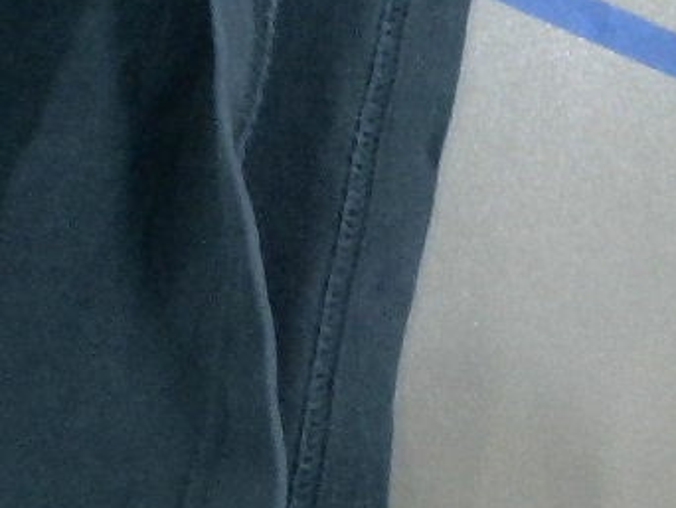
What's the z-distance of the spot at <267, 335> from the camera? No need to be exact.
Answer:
7 inches.
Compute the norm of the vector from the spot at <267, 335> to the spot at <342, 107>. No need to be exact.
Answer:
The distance is about 2 inches.
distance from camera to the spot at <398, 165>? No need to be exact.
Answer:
Roughly 7 inches.
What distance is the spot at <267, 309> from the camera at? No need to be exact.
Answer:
The camera is 7 inches from the spot at <267, 309>.
